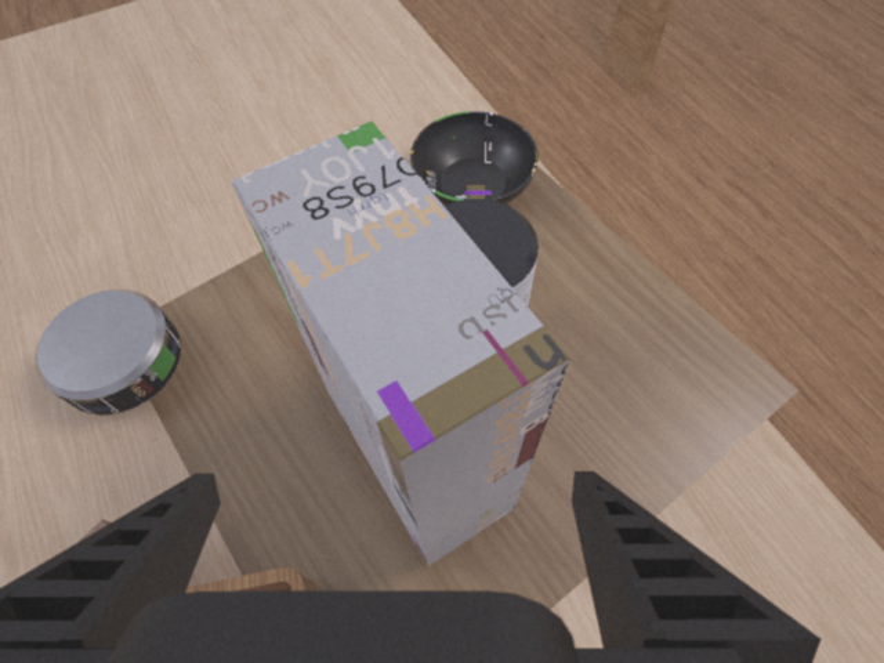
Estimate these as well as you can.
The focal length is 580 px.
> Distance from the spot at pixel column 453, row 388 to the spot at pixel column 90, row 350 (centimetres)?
31.1
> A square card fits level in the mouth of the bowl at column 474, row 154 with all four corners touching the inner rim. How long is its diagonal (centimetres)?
9.9
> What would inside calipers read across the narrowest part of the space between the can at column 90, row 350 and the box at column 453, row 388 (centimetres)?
11.0
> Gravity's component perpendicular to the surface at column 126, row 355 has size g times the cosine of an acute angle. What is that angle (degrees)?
0
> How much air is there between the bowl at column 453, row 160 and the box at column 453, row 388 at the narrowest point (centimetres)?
11.8
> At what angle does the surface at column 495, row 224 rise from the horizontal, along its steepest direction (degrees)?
0
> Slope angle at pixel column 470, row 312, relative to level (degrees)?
0
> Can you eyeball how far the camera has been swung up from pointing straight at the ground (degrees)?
30
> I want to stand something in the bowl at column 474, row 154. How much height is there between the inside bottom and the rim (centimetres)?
3.0
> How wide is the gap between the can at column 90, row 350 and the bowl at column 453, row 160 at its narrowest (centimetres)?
21.2
